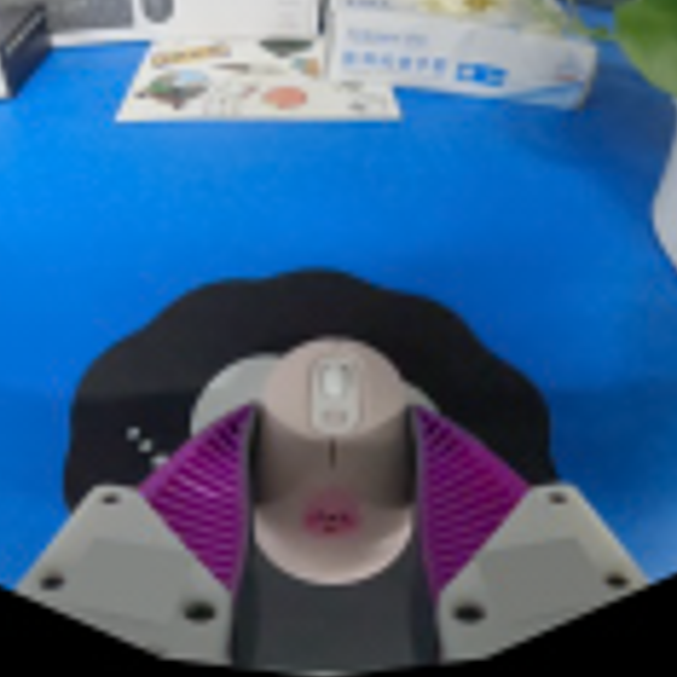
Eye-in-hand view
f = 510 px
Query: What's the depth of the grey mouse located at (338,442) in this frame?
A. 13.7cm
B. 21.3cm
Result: A
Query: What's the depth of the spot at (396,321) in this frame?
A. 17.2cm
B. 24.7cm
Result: B
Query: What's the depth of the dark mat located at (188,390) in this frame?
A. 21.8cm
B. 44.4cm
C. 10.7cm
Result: A
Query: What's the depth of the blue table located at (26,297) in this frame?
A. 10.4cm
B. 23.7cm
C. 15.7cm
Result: B
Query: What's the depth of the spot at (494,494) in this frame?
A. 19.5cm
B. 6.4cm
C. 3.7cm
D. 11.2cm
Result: D
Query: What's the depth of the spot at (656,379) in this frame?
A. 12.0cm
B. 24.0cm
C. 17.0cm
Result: B
